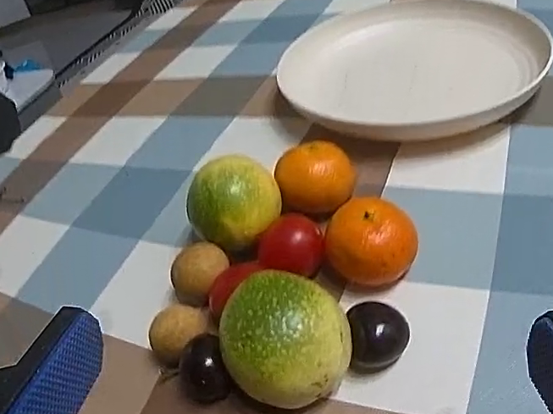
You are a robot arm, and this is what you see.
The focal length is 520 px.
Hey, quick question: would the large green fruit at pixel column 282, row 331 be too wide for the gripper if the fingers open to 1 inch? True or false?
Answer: true
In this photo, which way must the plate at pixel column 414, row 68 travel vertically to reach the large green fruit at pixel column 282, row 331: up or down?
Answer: down
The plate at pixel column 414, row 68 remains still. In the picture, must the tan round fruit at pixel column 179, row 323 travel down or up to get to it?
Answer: up
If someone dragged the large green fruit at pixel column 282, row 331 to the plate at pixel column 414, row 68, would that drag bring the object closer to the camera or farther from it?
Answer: farther
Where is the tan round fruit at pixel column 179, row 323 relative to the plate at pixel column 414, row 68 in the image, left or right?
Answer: left
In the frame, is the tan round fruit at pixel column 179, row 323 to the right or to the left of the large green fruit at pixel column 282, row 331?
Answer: left
